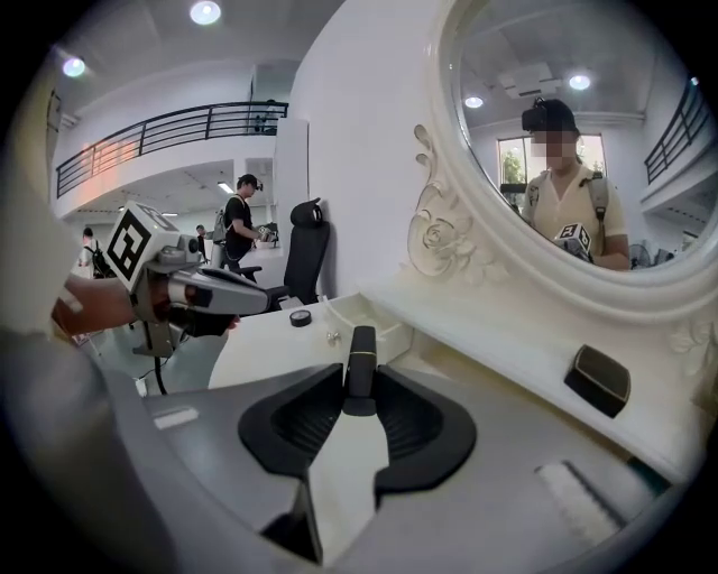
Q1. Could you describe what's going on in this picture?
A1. A gripper is holding a small dark object over a white dressing table with an open drawer and an ornate mirror. The mirror reflects a person wearing a cap and a light top, with their face blurred out. Behind, there is a black office chair, another person standing in dark clothes, and an upper level with a black railing.

Q2. please estimate depth for the point at (359, 349)
A2. around 11.4 centimeters

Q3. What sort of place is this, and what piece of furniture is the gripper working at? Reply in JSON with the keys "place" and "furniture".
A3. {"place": "large indoor room with a railed upper level", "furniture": "white dressing table with a mirror"}

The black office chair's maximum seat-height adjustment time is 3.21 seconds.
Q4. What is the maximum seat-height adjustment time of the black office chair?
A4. The black office chair's maximum seat-height adjustment time is 3.21 seconds.

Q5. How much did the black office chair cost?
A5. Can't tell from the photo.

